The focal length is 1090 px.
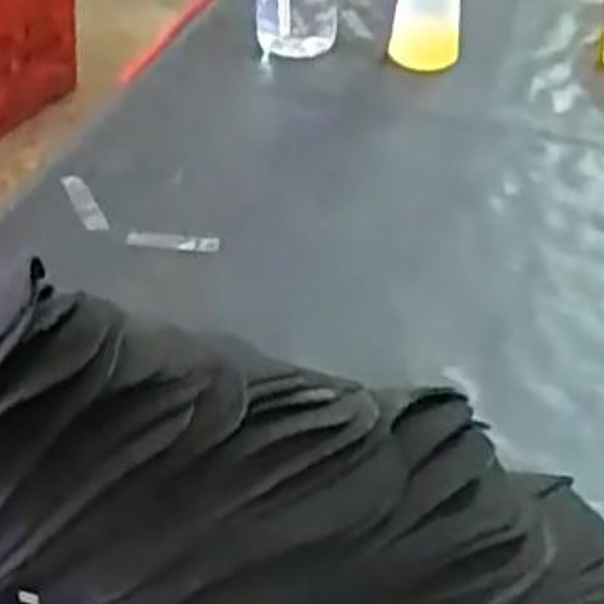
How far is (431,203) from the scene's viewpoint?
0.86m

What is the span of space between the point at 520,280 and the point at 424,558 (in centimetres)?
36.5

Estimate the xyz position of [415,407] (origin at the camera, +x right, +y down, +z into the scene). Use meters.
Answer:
(0.052, 0.049, 0.503)

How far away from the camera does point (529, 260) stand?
79.5 cm

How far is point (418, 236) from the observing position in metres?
0.85

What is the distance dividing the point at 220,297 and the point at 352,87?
0.33 m

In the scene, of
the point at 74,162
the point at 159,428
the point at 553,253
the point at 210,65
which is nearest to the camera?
the point at 159,428

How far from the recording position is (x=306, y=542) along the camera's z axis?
444 millimetres

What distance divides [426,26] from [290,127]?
18.4cm

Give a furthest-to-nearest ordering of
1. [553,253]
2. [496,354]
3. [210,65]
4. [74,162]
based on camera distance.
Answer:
[210,65] → [74,162] → [553,253] → [496,354]

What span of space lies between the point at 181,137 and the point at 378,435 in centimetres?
56.6

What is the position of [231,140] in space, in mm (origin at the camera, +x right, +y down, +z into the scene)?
(-63, -143, 977)

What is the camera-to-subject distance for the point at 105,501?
45.5 cm

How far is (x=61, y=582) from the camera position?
0.48 m

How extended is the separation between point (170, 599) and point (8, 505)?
0.263ft

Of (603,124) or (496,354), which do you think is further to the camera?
(603,124)

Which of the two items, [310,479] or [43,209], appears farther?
[43,209]

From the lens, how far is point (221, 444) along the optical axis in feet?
1.48

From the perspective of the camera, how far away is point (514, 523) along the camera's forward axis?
461 mm

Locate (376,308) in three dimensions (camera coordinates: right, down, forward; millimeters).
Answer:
(56, 5, 813)

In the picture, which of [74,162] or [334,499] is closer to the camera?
[334,499]

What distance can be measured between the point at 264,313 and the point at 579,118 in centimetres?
35.3

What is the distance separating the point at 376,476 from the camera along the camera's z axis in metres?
0.47
